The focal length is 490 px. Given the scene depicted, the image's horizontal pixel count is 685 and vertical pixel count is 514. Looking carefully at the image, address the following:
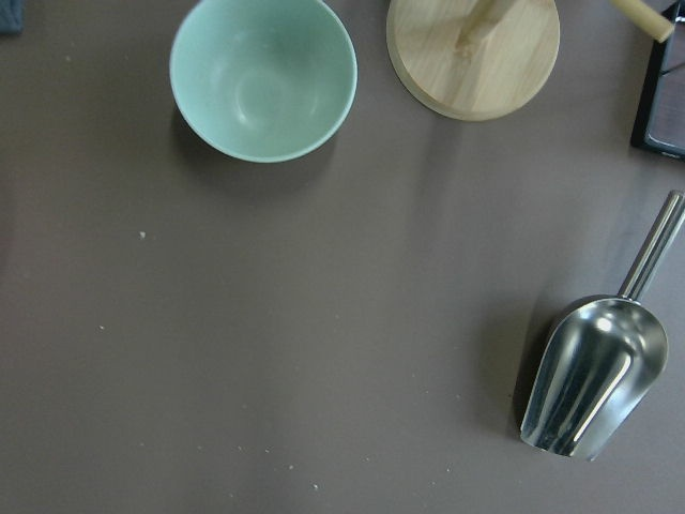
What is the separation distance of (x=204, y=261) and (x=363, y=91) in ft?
0.640

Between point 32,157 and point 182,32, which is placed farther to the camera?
point 32,157

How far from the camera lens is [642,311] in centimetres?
38.3

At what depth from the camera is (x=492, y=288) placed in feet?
1.397

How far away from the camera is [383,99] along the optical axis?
1.378 ft

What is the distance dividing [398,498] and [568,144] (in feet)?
1.110

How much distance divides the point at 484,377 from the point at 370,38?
305mm

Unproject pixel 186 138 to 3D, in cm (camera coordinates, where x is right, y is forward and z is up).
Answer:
(-12.9, 40.8, 9.6)

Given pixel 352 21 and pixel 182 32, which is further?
pixel 352 21

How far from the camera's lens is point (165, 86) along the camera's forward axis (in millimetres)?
407

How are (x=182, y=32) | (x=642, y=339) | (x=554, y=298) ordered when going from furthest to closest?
(x=554, y=298) > (x=642, y=339) > (x=182, y=32)

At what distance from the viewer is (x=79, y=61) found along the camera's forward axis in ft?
1.319

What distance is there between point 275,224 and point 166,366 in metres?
0.147

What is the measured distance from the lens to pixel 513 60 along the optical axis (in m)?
0.418

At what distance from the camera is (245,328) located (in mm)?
411

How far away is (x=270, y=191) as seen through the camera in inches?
16.24

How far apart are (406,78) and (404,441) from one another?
12.06 inches

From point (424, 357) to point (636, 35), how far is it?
34.0 centimetres

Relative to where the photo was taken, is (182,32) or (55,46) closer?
(182,32)

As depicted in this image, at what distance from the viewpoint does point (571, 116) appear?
1.415 ft

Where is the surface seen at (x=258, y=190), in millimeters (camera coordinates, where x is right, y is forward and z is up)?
(-71, 412, 54)

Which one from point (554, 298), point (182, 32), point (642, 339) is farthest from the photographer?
point (554, 298)

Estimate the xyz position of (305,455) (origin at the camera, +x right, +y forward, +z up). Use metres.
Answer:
(-0.032, 0.414, -0.168)
